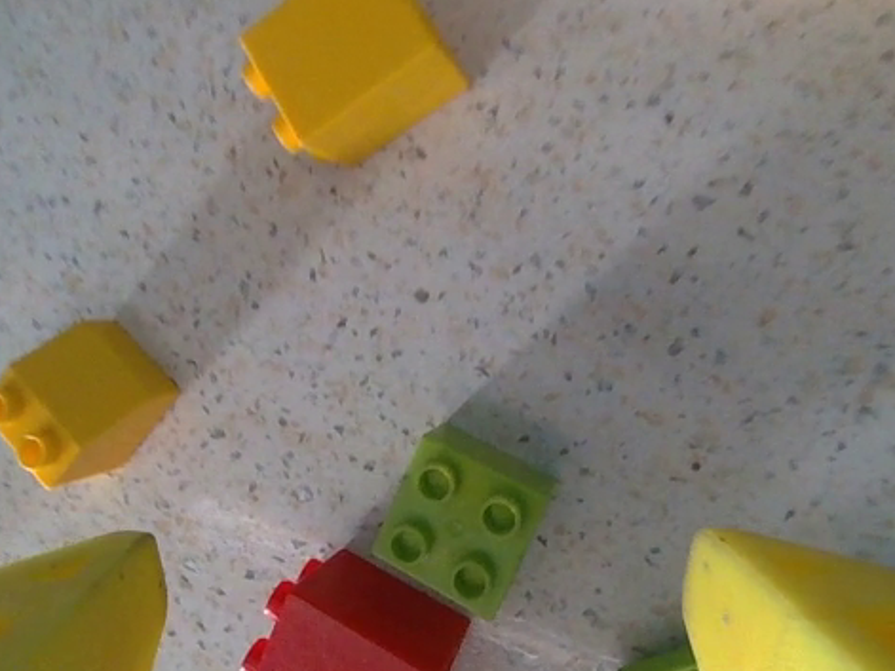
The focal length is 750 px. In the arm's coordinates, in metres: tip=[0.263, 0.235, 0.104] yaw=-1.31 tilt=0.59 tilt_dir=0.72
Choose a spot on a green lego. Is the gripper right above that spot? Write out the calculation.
Green lego: pixel (470, 504)
Going straight down, the gripper lands at: (521, 465)
Error right in the image: about -0.012 m
Error up in the image: about -0.008 m
Image right, in the arm's axes = (cos(yaw), sin(yaw)) = (cos(-1.31), sin(-1.31)) = (0.258, -0.966)
Image up, in the arm's axes = (-sin(yaw), cos(yaw)) = (0.966, 0.258)
Move = error right * image right + error up * image up = -0.012 * (0.258, -0.966) + (-0.008) * (0.966, 0.258) = (-0.011, 0.010) m
New position = tip + move = (0.263, 0.235) + (-0.011, 0.010) = (0.252, 0.245) m
Length of the move = sqrt((-0.011)^2 + 0.010^2) = 0.015 m
Lined up (within 0.02 m)? 0.015 < 0.02, so yes
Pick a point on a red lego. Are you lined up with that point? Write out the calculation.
Red lego: pixel (352, 666)
Going straight down, the gripper lands at: (521, 465)
Error right in the image: about -0.035 m
Error up in the image: about -0.042 m
Image right, in the arm's axes = (cos(yaw), sin(yaw)) = (cos(-1.31), sin(-1.31)) = (0.258, -0.966)
Image up, in the arm's axes = (-sin(yaw), cos(yaw)) = (0.966, 0.258)
Move = error right * image right + error up * image up = -0.035 * (0.258, -0.966) + (-0.042) * (0.966, 0.258) = (-0.050, 0.023) m
New position = tip + move = (0.263, 0.235) + (-0.050, 0.023) = (0.213, 0.258) m
Length of the move = sqrt((-0.050)^2 + 0.023^2) = 0.055 m
Lined up (within 0.02 m)? 0.055 >= 0.02, so no
